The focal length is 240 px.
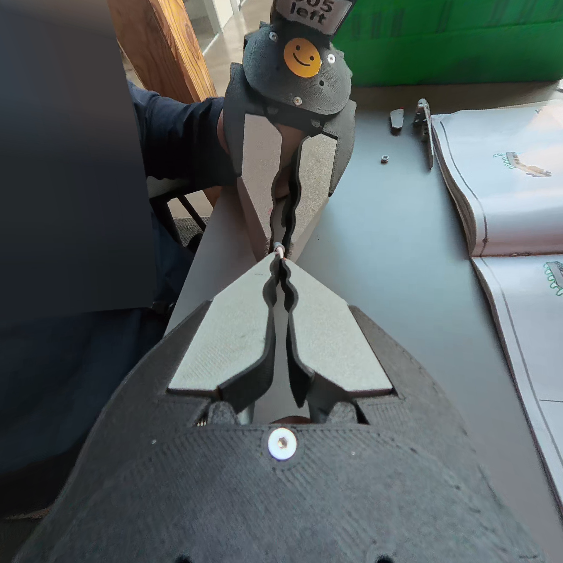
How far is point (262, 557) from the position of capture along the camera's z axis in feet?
0.120

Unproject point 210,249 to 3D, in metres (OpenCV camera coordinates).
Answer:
(-0.073, -0.033, 0.243)

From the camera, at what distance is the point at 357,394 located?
6.4 centimetres

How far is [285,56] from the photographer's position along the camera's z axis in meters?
0.152

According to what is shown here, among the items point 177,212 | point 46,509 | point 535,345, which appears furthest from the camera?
point 177,212

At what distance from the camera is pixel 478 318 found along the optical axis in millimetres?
159

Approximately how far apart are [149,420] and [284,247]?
0.387ft

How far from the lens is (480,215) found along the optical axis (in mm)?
174

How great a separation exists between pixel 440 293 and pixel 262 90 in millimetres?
183

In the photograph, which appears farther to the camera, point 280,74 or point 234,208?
point 234,208

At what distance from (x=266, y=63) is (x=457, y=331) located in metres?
0.213

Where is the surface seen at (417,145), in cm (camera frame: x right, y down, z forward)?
(14.7, -14.7, 25.6)

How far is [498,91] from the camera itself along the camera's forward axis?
27.1 centimetres

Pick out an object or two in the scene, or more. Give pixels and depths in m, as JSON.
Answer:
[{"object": "green bin", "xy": [456, 39], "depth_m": 0.260}]

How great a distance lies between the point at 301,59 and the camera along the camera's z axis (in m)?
0.155

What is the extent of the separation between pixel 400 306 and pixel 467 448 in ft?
0.426

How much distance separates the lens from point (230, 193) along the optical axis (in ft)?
0.927

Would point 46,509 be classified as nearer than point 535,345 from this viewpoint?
No
